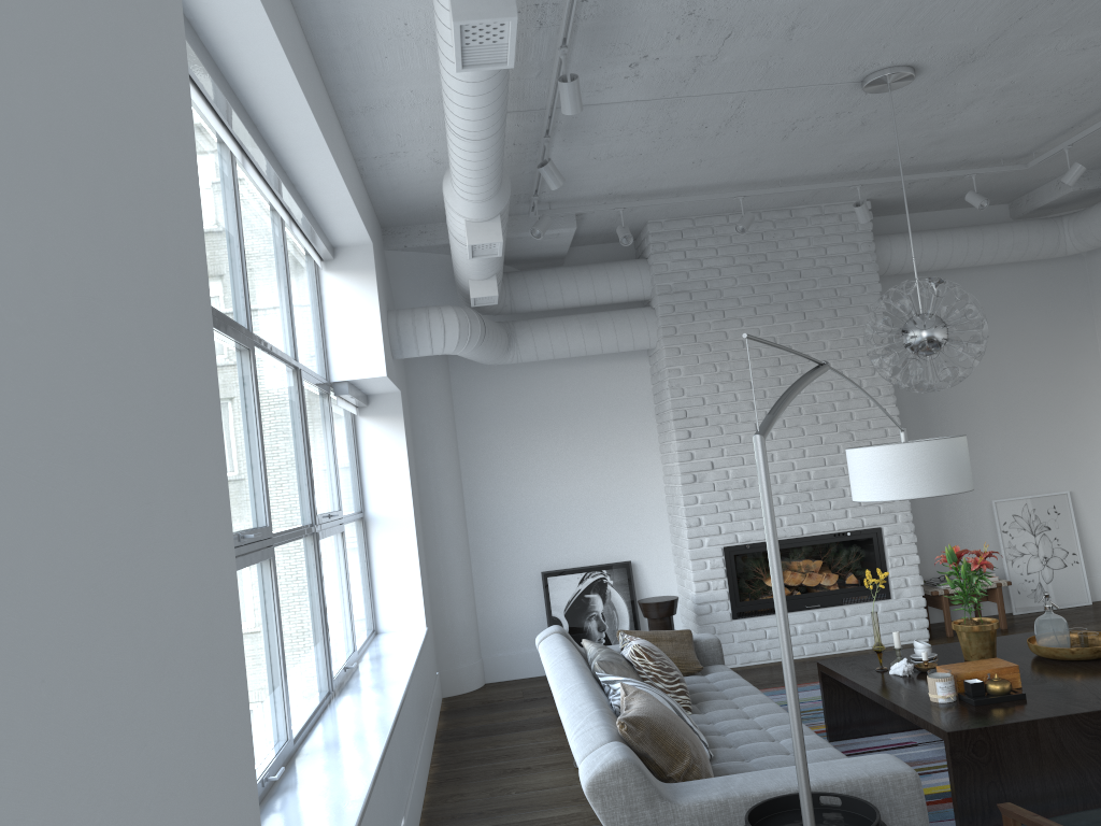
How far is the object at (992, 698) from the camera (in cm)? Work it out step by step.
Endpoints: (960, 701), (1026, 695)
Real size ≈ 26.6 cm
Size in the image = sqrt((1026 - 960)^2 + (701 - 695)^2) = 66 px
Focal length ≈ 950 px
Depth = focal length * real size / size in the image = 950 * 26.6 / 66 = 382.9 cm
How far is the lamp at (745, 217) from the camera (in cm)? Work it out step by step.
Endpoints: (742, 197), (738, 233)
Real size ≈ 23.7 cm
Size in the image = sqrt((742 - 738)^2 + (233 - 197)^2) = 36 px
Depth = focal length * real size / size in the image = 950 * 23.7 / 36 = 625.4 cm
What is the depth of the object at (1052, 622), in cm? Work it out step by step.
Endpoints: (1047, 592), (1050, 647)
Real size ≈ 25.5 cm
Size in the image = sqrt((1050 - 1047)^2 + (647 - 592)^2) = 55 px
Depth = focal length * real size / size in the image = 950 * 25.5 / 55 = 440.5 cm
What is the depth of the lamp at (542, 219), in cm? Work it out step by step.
Endpoints: (538, 197), (534, 238)
Real size ≈ 25.0 cm
Size in the image = sqrt((538 - 534)^2 + (238 - 197)^2) = 41 px
Depth = focal length * real size / size in the image = 950 * 25.0 / 41 = 579.3 cm
